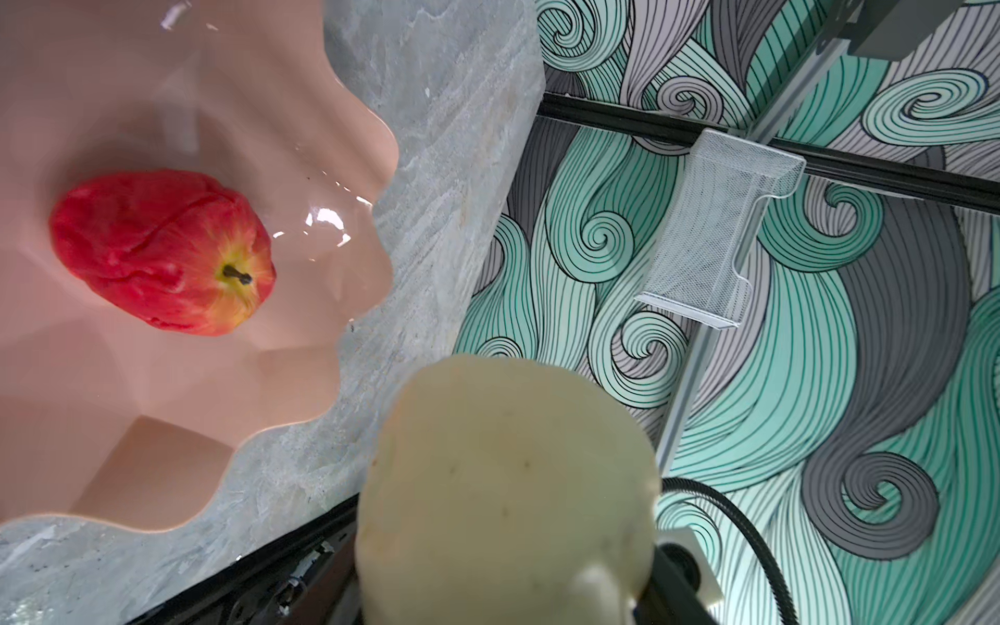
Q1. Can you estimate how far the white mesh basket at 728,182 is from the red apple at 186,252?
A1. 27.0 inches

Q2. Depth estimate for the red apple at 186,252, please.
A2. 5.5 inches

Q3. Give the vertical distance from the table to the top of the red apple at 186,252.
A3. 2.9 inches

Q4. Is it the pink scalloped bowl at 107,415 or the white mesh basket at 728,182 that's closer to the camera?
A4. The pink scalloped bowl

